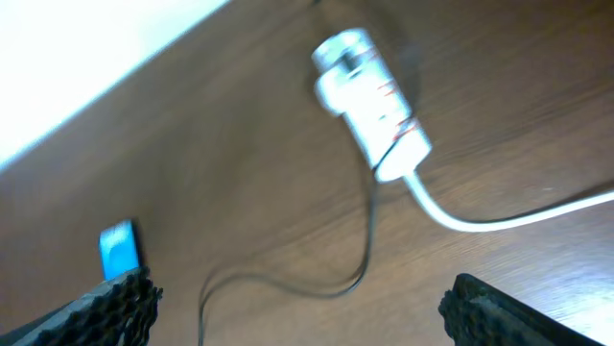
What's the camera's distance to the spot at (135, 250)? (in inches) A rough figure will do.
19
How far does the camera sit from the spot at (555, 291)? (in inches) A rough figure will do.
13
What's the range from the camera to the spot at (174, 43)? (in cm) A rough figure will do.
56
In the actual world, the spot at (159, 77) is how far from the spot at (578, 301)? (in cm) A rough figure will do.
66
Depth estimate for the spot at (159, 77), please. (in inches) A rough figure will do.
22
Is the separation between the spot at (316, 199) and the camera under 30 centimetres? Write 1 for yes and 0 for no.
0
